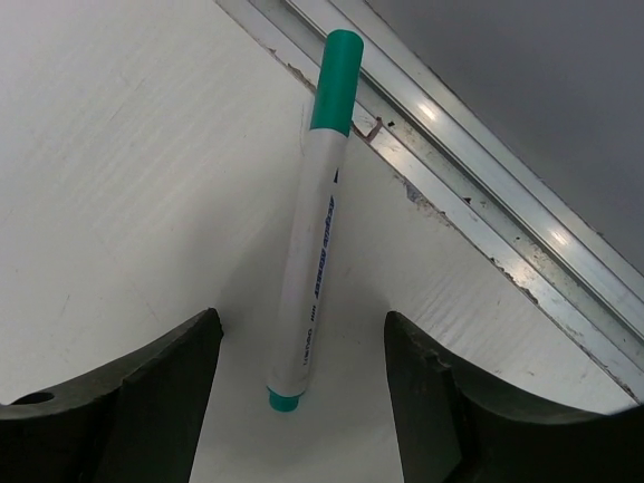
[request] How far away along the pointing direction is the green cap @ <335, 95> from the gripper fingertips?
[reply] About 48 millimeters.
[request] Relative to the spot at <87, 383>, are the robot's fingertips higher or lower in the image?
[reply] Higher.
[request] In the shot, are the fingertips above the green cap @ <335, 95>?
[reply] No.
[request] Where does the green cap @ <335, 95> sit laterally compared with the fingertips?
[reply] Right by 11 millimeters.
